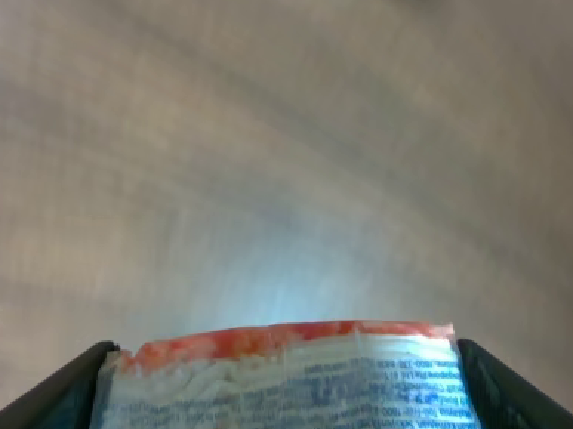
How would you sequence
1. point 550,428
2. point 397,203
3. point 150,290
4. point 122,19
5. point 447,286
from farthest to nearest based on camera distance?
point 447,286 → point 397,203 → point 150,290 → point 122,19 → point 550,428

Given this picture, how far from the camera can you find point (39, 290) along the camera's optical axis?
0.540ft

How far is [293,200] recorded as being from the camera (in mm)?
219

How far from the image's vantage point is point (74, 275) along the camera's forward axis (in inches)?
6.70

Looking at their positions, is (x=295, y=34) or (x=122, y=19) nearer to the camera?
(x=122, y=19)

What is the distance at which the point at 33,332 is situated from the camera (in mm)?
166

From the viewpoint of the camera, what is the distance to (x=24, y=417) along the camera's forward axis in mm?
66

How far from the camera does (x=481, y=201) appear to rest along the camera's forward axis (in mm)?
300

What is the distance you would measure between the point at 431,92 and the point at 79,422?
237 millimetres

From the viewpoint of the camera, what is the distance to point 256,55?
19.8cm

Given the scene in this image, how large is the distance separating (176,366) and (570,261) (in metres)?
0.387

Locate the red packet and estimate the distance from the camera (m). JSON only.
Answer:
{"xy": [285, 389], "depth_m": 0.074}

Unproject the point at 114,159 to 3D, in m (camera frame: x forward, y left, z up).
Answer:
(0.172, 0.062, 0.020)

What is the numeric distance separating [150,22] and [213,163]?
58 mm

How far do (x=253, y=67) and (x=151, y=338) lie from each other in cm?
11.7

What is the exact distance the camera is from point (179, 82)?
181 millimetres

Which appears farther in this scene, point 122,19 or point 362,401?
point 122,19

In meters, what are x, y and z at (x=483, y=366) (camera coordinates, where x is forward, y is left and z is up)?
(0.080, -0.033, -0.025)
